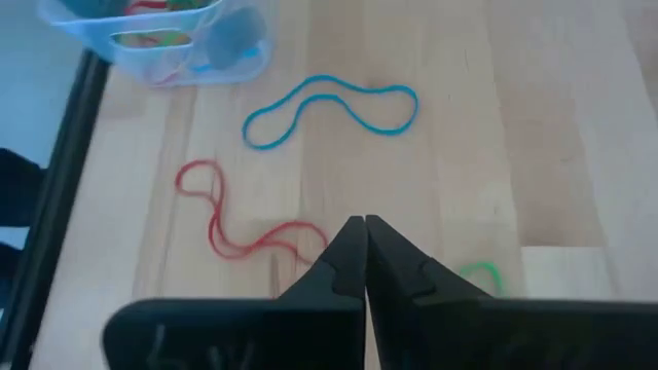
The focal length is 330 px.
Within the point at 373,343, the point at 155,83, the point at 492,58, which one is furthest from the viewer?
the point at 155,83

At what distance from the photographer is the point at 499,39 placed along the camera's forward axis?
0.250 meters

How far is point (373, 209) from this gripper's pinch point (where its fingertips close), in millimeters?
116

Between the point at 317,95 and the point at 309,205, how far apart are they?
8.6cm

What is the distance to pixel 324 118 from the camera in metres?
0.250

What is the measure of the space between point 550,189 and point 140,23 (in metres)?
0.276

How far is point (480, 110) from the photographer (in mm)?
234

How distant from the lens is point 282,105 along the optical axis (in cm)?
25.9

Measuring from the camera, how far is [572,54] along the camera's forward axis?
9.35 inches

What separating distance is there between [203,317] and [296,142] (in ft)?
0.717

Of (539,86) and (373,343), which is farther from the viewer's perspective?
(539,86)

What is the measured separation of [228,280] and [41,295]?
14.3 cm

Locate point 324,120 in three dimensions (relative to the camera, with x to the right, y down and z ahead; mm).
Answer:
(-3, -48, 249)

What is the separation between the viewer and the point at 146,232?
24.3 centimetres

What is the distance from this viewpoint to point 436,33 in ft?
0.852

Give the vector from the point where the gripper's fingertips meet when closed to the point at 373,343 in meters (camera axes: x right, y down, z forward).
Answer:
(0.016, 0.075, 0.087)

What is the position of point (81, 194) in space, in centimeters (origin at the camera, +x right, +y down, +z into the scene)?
(-19.5, 0.7, 26.2)

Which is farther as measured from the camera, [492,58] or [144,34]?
[492,58]

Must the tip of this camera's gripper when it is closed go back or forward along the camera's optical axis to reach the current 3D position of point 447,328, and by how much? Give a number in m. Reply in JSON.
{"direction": "back", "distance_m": 0.061}

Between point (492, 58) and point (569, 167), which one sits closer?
point (569, 167)

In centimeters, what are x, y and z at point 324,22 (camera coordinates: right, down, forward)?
(-0.4, -13.6, 27.8)

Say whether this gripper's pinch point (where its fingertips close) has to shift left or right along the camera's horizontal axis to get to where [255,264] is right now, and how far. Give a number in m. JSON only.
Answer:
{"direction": "left", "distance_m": 0.060}

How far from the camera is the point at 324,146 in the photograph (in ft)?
0.797

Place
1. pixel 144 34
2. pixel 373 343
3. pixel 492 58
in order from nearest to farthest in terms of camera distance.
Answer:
pixel 373 343 → pixel 144 34 → pixel 492 58

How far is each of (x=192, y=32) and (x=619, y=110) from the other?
28.4 cm

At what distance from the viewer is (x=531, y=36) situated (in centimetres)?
24.7

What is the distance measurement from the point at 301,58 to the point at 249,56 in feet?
0.138
